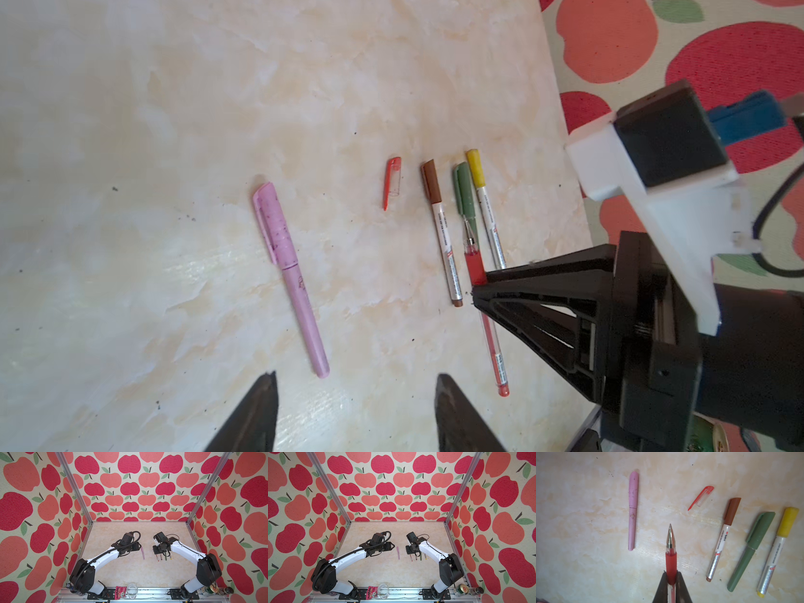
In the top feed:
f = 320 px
1. Tell me which way, left or right, the TCP should go for the pink pen at pixel x=290, y=272.
Left
2. How much more must the gripper move forward for its fingers to be level with the pink pen at pixel x=290, y=272 in metres? Round it.
About 0.13 metres
